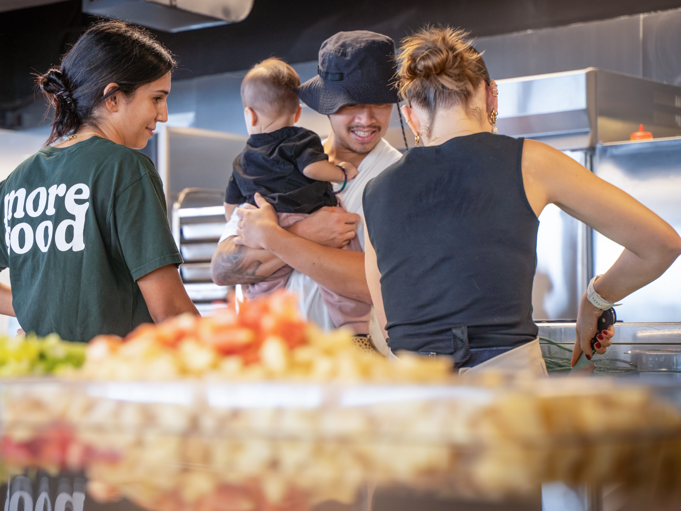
depth from camera for the woman in green t-shirt seen at <78, 205>
Roughly is fine. around 7 ft
Tell me how far it is between the baby seen at <288, 172> and the woman in green t-shirt seen at <78, 205>. Roughly is fine. around 3 ft
Let me know the depth of the baby seen at <288, 172>. Roughly is fine. around 9 ft
Find the depth of the smiling man seen at <326, 227>. Roughly is fine. around 9 ft
